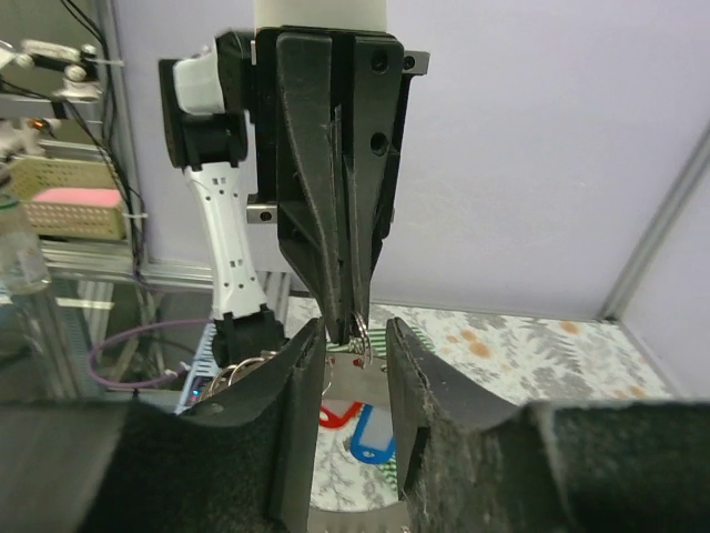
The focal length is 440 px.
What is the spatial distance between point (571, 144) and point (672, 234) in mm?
292

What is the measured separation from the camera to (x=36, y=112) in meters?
0.67

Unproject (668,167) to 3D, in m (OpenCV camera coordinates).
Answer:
(0.583, -0.197, 0.809)

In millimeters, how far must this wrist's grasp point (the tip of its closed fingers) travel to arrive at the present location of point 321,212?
52

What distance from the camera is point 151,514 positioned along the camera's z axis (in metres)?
0.03

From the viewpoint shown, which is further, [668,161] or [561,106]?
[668,161]

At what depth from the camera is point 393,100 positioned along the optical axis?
0.600 ft

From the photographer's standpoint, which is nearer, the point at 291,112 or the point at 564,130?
the point at 291,112

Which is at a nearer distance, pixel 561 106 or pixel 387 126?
pixel 387 126

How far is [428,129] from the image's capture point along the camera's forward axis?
2.475 ft

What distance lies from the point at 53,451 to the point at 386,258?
2.851 ft

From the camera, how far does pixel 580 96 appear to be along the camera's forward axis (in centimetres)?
73.1

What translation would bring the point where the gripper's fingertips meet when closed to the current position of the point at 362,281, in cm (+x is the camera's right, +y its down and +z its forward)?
(0.2, -1.5, 2.4)

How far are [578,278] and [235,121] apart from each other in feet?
2.56

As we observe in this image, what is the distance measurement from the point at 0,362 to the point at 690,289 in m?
1.16

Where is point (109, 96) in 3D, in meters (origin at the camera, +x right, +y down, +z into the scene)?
(-0.395, -0.278, 0.680)

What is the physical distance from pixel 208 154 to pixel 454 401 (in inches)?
20.43

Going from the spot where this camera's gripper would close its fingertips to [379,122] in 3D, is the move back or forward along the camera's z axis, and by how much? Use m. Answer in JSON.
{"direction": "forward", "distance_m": 0.034}

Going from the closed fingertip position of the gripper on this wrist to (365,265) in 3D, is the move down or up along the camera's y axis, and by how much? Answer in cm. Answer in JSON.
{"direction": "up", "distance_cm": 2.1}

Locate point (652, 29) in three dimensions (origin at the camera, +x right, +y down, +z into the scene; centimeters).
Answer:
(46.4, -38.2, 67.8)

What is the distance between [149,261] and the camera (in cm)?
86.0

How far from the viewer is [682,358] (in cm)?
80.4

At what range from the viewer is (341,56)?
0.588 feet

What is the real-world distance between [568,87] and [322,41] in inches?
27.47

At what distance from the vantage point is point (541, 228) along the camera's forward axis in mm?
873

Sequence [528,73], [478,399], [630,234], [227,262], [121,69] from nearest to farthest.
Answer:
[478,399]
[227,262]
[121,69]
[528,73]
[630,234]

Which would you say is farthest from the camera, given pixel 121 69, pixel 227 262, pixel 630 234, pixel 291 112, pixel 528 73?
pixel 630 234
